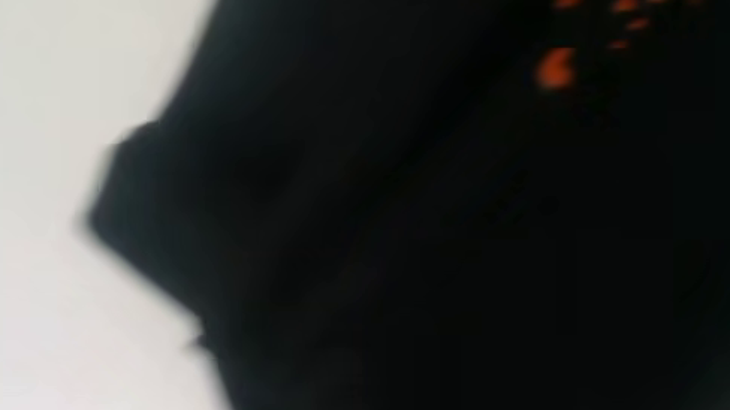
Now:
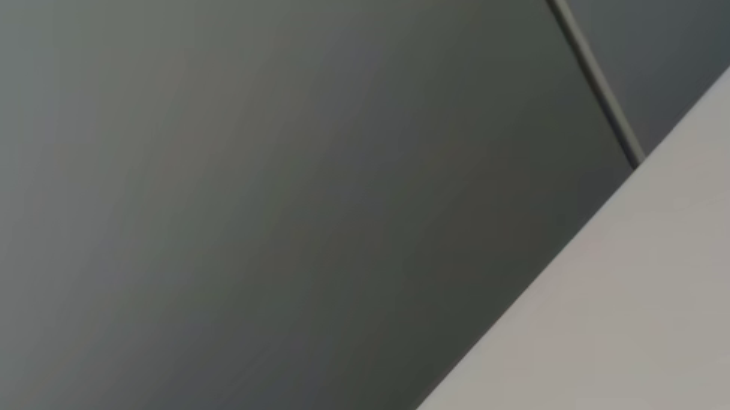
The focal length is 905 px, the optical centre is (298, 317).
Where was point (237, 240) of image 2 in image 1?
out of view
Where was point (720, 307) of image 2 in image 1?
out of view
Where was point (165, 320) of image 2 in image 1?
out of view
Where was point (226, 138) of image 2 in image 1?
out of view
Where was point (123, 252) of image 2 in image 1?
out of view
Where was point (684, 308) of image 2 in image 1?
out of view
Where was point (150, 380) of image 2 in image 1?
out of view
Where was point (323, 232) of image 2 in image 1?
out of view
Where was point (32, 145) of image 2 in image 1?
out of view
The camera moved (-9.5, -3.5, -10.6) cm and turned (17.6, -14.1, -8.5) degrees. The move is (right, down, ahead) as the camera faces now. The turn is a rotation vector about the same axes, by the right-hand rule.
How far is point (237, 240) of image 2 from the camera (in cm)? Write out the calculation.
In image 1: out of view, so can't triangulate
Depth ≈ 45.5 cm
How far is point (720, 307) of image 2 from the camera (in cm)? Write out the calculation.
In image 1: out of view, so can't triangulate
Depth ≈ 35.6 cm
